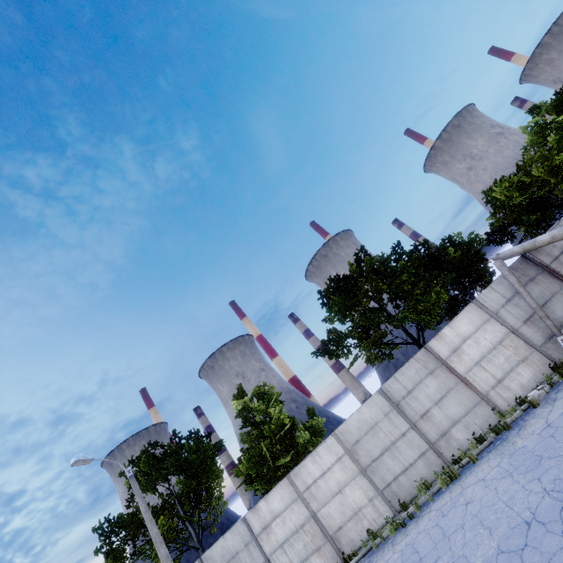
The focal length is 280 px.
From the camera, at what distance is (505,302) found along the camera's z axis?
12.1 meters

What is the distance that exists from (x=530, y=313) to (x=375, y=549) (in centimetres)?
1107

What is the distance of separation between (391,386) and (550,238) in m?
8.86

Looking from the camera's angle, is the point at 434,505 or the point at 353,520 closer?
the point at 434,505

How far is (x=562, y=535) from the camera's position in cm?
548

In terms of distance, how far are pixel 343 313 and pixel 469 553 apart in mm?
9626

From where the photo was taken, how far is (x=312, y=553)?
11883mm

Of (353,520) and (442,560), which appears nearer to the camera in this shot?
(442,560)

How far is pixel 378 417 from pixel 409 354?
6990 cm

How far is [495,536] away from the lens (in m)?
6.71

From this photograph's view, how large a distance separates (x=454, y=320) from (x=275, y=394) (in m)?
10.3

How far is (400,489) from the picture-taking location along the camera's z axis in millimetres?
11516

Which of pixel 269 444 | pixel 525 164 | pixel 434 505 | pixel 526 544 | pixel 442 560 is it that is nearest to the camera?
pixel 526 544

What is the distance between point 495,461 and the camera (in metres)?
9.17

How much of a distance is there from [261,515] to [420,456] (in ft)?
25.0

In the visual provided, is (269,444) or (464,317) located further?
(269,444)

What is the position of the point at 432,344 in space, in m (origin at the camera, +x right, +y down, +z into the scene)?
(6.79, 2.83, 12.67)

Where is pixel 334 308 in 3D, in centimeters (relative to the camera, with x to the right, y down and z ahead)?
(312, 157, 1648)

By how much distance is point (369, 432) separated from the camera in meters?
12.4

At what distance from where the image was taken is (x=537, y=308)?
37.2 feet

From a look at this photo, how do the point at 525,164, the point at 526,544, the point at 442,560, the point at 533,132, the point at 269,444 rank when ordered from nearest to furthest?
the point at 526,544 < the point at 442,560 < the point at 269,444 < the point at 525,164 < the point at 533,132

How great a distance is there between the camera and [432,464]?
1141cm

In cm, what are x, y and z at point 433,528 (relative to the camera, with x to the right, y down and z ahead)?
(476, 774, 883)
